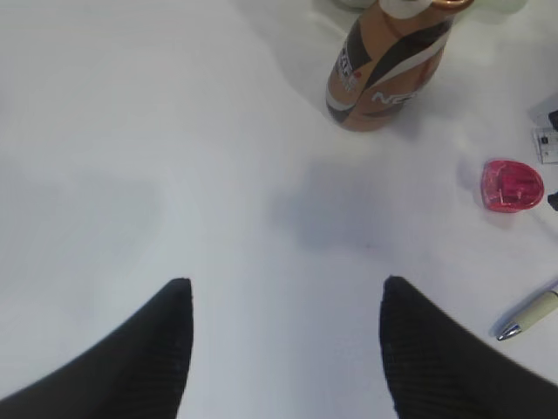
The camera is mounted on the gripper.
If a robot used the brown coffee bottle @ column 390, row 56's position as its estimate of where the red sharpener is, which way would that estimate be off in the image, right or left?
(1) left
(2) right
(1)
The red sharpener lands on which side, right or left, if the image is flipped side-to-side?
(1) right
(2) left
(2)
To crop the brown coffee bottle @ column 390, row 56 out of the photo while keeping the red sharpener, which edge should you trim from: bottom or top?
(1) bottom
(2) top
(2)
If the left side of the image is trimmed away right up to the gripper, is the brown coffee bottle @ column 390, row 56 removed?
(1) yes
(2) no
(2)
